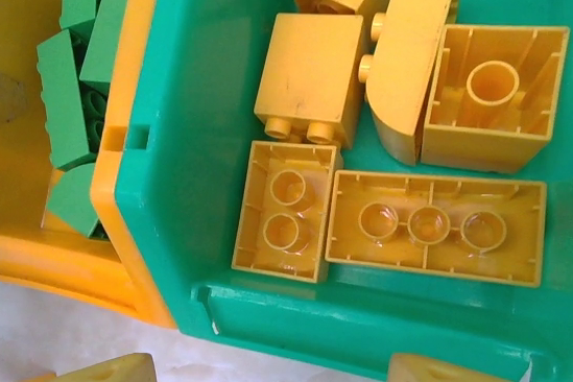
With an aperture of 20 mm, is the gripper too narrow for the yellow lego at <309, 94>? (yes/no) Yes
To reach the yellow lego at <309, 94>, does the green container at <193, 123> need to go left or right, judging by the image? Right
